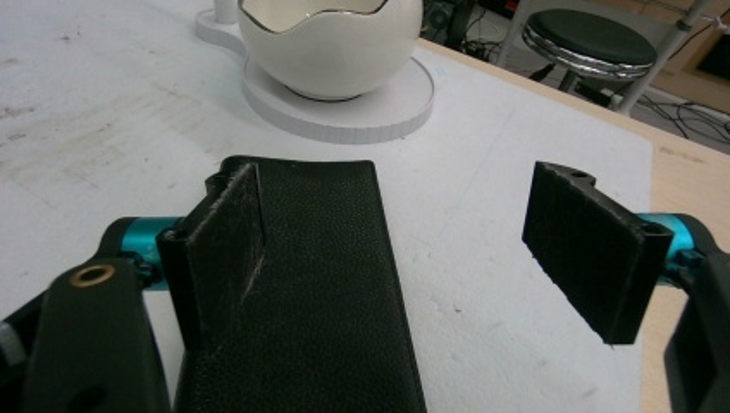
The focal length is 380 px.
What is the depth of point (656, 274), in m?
0.07
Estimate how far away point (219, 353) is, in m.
0.15
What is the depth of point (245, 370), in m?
0.15
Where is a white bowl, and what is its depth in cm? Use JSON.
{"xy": [331, 47], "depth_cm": 23.3}
